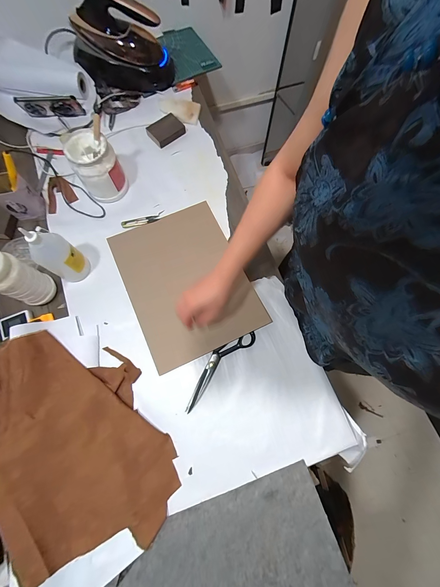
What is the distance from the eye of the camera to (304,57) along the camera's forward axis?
53.40 inches

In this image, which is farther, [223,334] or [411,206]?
[223,334]

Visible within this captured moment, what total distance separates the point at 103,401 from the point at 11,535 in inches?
10.41

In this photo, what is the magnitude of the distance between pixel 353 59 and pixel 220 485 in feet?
2.356

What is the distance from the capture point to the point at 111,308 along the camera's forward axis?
0.669 m

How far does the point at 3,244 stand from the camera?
0.725 meters

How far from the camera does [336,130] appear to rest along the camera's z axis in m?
0.215

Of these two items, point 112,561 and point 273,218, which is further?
point 112,561

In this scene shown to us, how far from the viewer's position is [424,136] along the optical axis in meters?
0.146

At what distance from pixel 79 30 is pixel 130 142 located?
49.5 centimetres

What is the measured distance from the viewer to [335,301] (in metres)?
0.275

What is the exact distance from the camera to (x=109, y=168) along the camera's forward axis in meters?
0.682

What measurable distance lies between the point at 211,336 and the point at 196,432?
222 mm

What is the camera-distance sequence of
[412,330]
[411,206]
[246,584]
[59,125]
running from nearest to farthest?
[411,206]
[412,330]
[246,584]
[59,125]

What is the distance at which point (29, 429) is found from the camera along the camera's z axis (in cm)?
53.9

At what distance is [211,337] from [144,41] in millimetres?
1209

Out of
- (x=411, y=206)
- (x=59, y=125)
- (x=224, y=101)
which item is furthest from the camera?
(x=224, y=101)

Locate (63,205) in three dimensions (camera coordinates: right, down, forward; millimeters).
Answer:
(-470, -264, 763)

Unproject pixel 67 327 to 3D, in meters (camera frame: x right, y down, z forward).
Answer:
(-0.384, 0.086, 0.640)

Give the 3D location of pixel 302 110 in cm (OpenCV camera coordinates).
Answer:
(53.2, -118.6, 164.5)

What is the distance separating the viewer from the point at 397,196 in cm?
16.8

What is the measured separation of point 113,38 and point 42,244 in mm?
935
